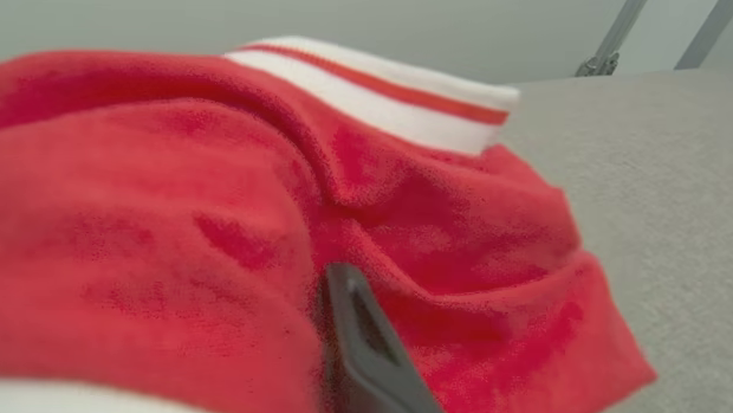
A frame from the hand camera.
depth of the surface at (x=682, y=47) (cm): 101.1
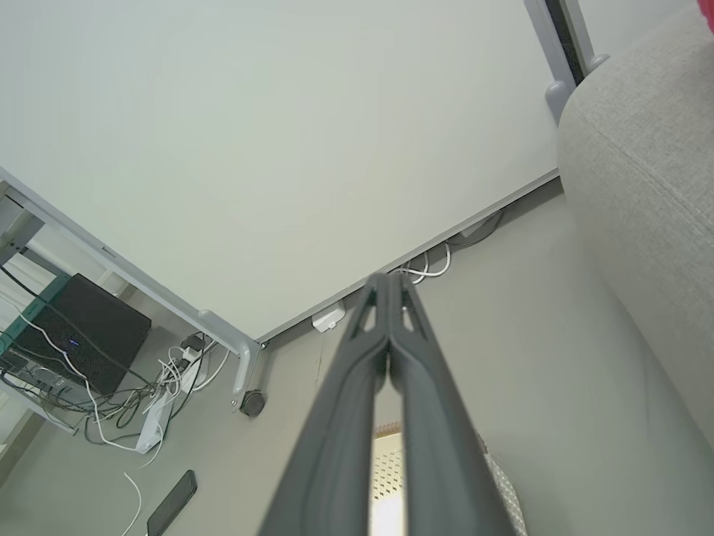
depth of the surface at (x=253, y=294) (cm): 94.1
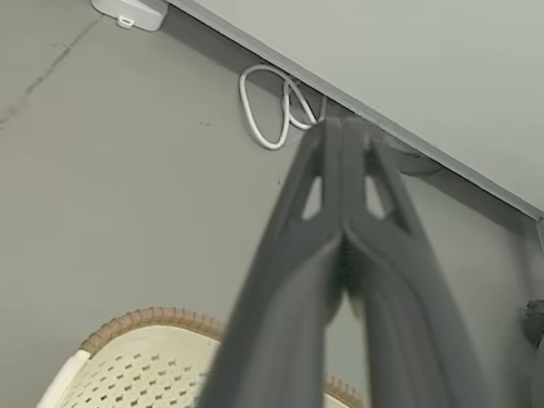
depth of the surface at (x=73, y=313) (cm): 58.0
